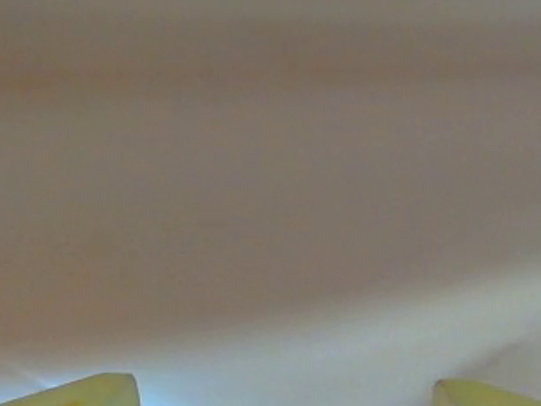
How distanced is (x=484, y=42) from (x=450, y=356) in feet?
0.26

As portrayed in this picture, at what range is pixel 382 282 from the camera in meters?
0.15

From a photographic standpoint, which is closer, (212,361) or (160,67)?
(160,67)

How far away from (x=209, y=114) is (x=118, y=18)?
0.02 metres

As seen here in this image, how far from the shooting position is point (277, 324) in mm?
145

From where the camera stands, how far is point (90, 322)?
0.13 metres

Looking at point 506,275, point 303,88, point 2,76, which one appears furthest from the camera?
point 506,275

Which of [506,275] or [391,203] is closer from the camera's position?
[391,203]

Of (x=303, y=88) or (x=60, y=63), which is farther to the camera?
(x=303, y=88)

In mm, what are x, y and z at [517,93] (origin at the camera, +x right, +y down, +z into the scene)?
(56, -25, 153)

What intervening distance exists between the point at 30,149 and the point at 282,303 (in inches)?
2.38

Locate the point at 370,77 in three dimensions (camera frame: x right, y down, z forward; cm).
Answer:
(2.0, -2.5, 13.5)

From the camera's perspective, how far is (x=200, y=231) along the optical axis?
130 mm

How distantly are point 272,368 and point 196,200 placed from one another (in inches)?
1.74

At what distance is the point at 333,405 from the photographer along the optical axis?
160mm

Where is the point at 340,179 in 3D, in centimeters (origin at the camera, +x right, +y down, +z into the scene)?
(1.4, -0.5, 14.0)

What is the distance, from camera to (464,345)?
0.570 feet

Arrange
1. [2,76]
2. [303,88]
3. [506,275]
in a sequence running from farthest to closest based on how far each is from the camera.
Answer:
[506,275]
[303,88]
[2,76]

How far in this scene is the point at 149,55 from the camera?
0.11 meters

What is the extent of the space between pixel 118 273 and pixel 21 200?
0.073 ft

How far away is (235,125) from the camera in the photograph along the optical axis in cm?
12.6

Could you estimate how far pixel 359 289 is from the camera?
0.15m
